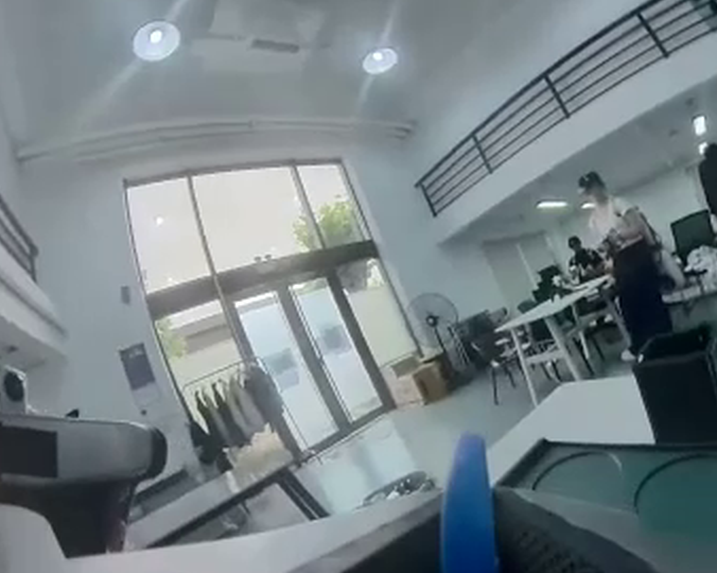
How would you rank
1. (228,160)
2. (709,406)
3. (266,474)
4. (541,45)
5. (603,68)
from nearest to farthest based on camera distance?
(709,406) < (266,474) < (603,68) < (541,45) < (228,160)

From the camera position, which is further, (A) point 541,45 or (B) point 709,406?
(A) point 541,45

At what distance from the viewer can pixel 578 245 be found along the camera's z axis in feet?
13.448

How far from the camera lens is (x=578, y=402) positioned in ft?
1.524

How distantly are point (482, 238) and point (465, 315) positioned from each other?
1.955 m

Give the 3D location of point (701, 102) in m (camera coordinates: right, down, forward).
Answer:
(3.968, -2.641, 2.295)

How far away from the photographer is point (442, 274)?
592.1 centimetres

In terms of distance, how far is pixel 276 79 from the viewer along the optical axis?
4817mm

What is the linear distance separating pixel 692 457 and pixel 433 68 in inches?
269.72

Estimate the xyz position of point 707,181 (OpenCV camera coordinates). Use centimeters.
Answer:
(304.8, -116.2, 176.7)

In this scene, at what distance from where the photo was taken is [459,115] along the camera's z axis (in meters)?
5.240

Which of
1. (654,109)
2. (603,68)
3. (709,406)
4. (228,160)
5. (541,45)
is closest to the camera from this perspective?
(709,406)

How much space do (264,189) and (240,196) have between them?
388mm

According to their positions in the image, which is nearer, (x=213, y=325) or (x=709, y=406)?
(x=709, y=406)

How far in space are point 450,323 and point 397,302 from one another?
1155 mm

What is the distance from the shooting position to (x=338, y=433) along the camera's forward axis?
4494 millimetres

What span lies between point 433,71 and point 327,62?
78.81 inches

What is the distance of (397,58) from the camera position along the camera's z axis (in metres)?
5.135

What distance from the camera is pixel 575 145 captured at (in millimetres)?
3432

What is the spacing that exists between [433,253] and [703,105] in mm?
4989

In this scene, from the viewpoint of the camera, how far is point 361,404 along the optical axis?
4808 mm

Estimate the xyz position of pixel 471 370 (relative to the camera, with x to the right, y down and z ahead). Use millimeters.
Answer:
(1761, 1343, 4785)
